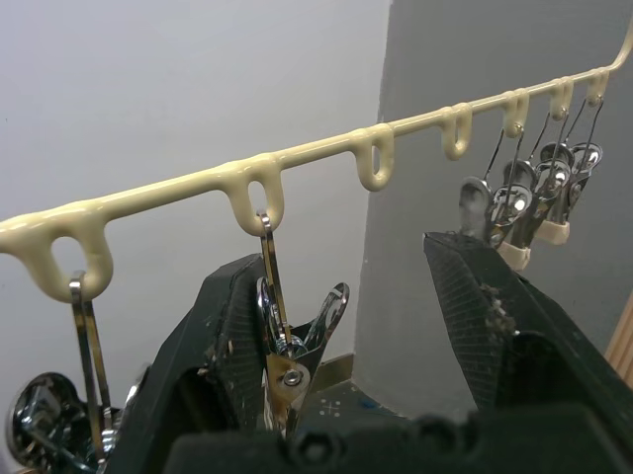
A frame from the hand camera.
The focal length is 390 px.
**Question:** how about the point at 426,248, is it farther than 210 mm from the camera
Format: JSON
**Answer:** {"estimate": false}

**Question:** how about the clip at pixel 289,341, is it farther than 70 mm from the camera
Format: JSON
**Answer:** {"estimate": true}

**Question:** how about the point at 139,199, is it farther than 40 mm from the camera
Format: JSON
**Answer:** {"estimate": true}

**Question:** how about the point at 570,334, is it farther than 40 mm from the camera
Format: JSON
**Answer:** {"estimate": true}

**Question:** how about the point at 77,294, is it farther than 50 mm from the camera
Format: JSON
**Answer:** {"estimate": true}

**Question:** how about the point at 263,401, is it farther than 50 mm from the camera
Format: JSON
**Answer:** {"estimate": true}

